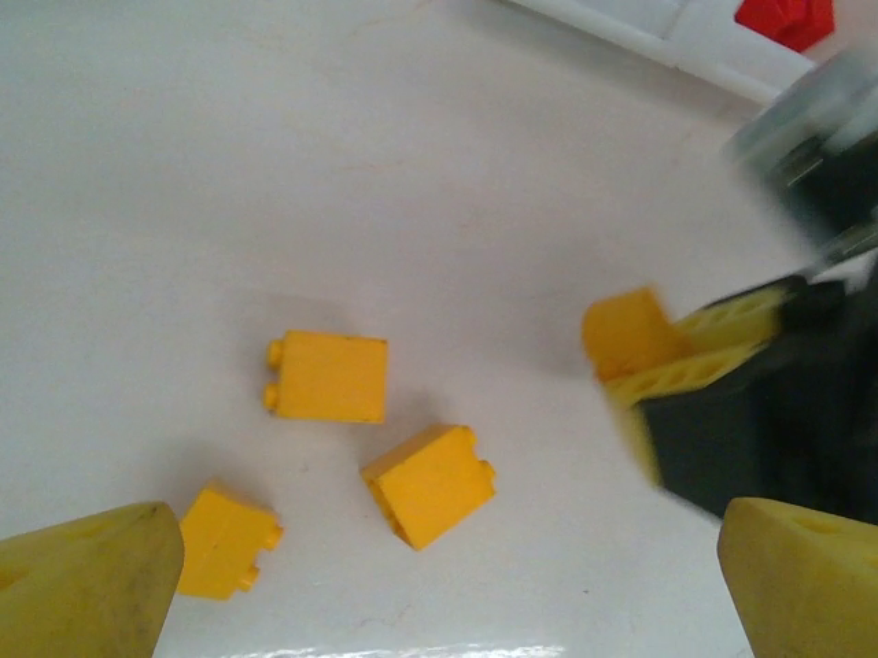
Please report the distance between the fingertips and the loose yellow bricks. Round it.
4 in

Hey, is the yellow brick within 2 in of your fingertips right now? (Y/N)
N

